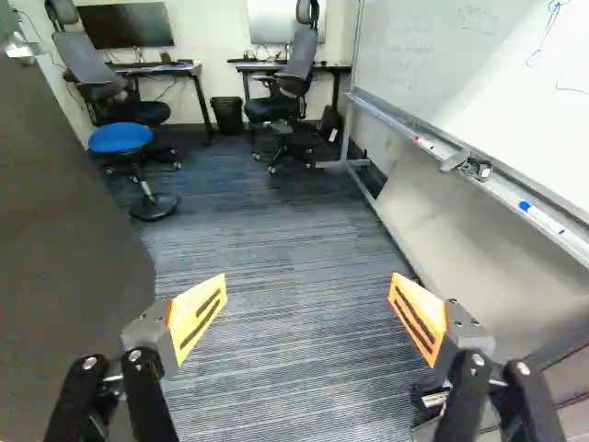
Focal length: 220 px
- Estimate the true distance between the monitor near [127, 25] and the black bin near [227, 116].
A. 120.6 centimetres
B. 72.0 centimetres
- A. 120.6 centimetres
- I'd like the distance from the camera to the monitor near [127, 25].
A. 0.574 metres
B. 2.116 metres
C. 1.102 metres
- B. 2.116 metres
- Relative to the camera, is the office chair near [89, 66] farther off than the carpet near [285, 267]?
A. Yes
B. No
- A. Yes
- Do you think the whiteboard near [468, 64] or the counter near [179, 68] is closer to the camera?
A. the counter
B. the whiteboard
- B. the whiteboard
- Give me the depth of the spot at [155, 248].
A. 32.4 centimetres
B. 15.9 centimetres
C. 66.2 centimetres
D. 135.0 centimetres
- D. 135.0 centimetres
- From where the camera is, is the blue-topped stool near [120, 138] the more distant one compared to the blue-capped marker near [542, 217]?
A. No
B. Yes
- B. Yes
